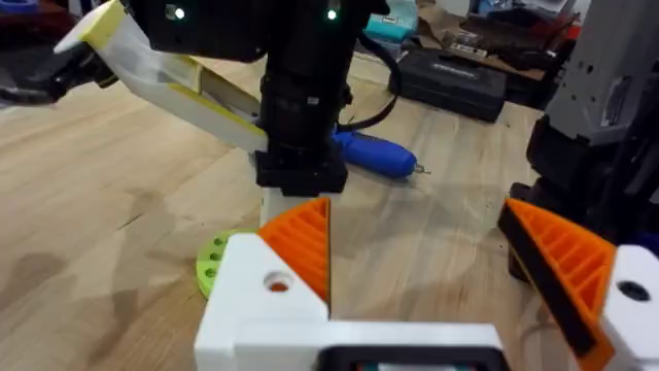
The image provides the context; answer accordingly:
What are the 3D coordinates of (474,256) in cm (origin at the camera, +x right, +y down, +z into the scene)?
(17.1, 7.7, 43.4)

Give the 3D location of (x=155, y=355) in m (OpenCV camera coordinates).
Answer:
(-0.130, 0.126, 0.285)

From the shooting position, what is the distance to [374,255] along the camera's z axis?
0.411 m

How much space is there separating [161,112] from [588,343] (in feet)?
2.013

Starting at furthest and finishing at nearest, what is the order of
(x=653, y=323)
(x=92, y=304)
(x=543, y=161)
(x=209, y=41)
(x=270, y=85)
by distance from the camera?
(x=543, y=161)
(x=92, y=304)
(x=270, y=85)
(x=209, y=41)
(x=653, y=323)

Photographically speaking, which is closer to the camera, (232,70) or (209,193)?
(209,193)

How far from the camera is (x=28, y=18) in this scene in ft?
8.246

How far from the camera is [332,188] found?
281 millimetres

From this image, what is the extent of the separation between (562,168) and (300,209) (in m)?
0.322

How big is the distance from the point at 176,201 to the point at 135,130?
184 mm

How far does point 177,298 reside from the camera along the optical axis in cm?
32.9

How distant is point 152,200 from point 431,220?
338 millimetres

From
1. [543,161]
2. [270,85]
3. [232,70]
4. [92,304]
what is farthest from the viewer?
[232,70]

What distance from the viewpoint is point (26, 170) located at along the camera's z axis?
17.16 inches

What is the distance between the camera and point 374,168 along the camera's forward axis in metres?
0.541

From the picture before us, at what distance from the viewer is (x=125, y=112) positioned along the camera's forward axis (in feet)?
1.915

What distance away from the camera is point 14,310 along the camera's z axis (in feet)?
0.972

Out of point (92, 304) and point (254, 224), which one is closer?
point (92, 304)

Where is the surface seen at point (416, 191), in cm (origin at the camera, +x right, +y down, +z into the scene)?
(12.7, 0.3, 52.9)

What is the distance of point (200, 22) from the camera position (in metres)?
0.218

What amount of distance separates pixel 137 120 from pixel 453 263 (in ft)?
1.620

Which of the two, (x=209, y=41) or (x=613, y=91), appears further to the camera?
(x=613, y=91)

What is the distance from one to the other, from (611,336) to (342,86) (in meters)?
0.206
